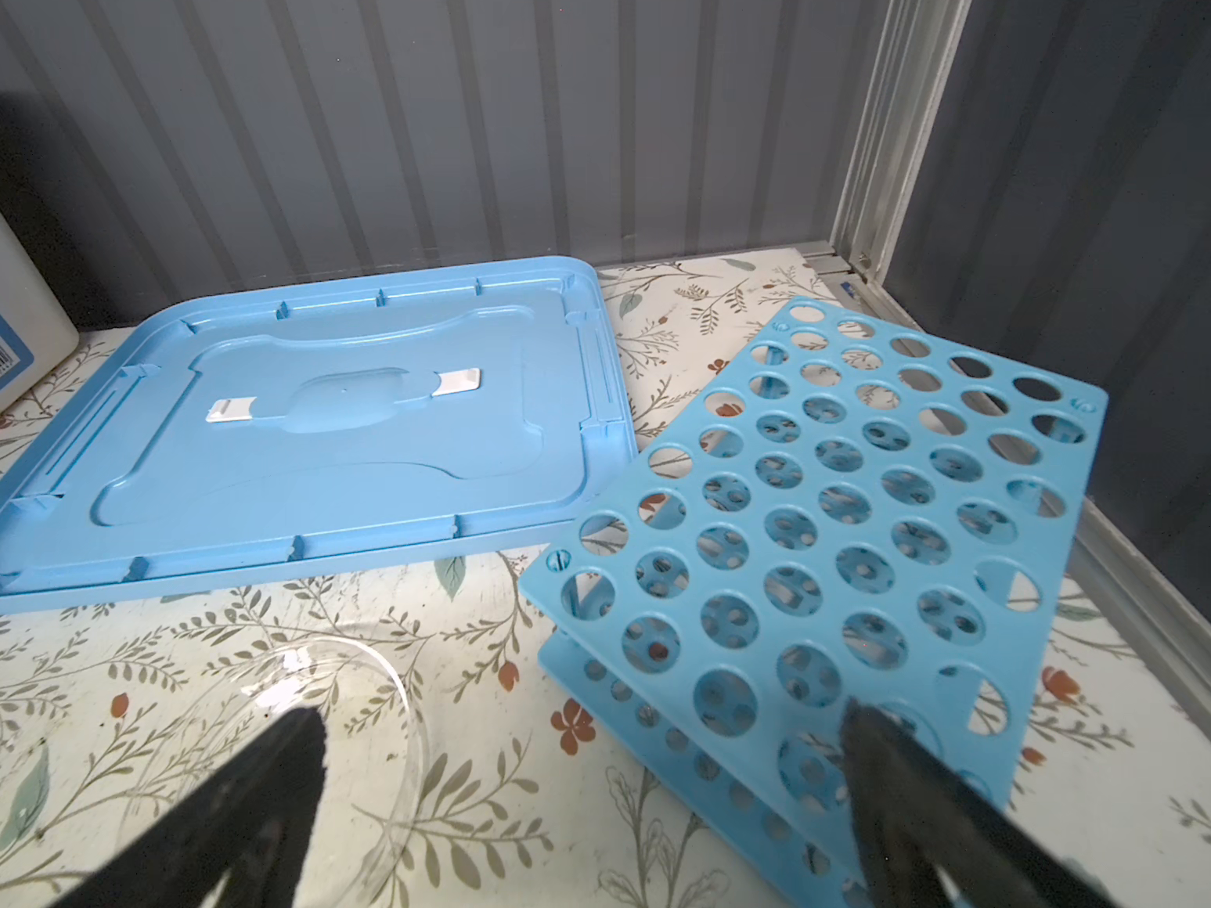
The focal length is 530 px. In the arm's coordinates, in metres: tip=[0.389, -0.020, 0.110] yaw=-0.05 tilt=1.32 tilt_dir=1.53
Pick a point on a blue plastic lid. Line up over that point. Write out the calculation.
Blue plastic lid: pixel (368, 421)
Where the gripper would land: (594, 877)
Error right in the image ~ -0.127 m
Error up in the image ~ 0.201 m
Image right, in the arm's axes = (cos(yaw), sin(yaw)) = (cos(-0.05), sin(-0.05)) = (0.999, -0.050)
Image up, in the arm's axes = (-sin(yaw), cos(yaw)) = (0.050, 0.999)
Move = error right * image right + error up * image up = -0.127 * (0.999, -0.050) + 0.201 * (0.050, 0.999) = (-0.117, 0.207) m
Target = tip + move = (0.389, -0.020) + (-0.117, 0.207) = (0.272, 0.187) m
Distance to move = sqrt((-0.117)**2 + 0.207**2) = 0.238 m
Lined up before the move (within 0.02 m)? 0.238 >= 0.02, so no
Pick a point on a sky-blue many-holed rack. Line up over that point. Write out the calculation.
Sky-blue many-holed rack: pixel (822, 552)
Where the gripper would land: (594, 877)
Error right in the image ~ 0.075 m
Error up in the image ~ 0.064 m
Image right, in the arm's axes = (cos(yaw), sin(yaw)) = (cos(-0.05), sin(-0.05)) = (0.999, -0.050)
Image up, in the arm's axes = (-sin(yaw), cos(yaw)) = (0.050, 0.999)
Move = error right * image right + error up * image up = 0.075 * (0.999, -0.050) + 0.064 * (0.050, 0.999) = (0.078, 0.060) m
Target = tip + move = (0.389, -0.020) + (0.078, 0.060) = (0.467, 0.040) m
Distance to move = sqrt(0.078**2 + 0.060**2) = 0.098 m
Lined up before the move (within 0.02 m)? 0.098 >= 0.02, so no
